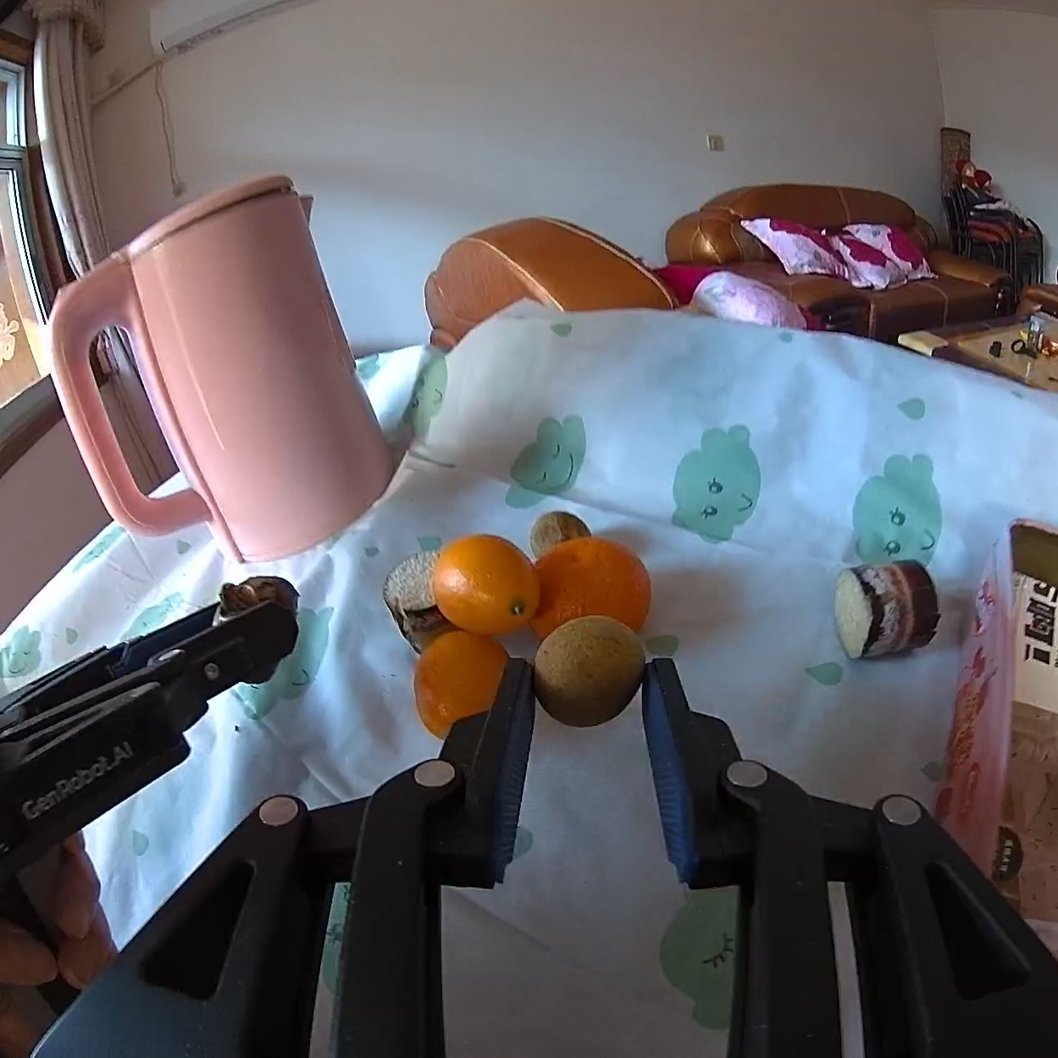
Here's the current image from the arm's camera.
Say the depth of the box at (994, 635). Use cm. around 12.4 cm
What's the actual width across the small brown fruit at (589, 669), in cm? around 2.3 cm
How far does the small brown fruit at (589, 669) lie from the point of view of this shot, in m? around 0.102 m
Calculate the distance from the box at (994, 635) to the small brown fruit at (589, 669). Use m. around 0.130 m
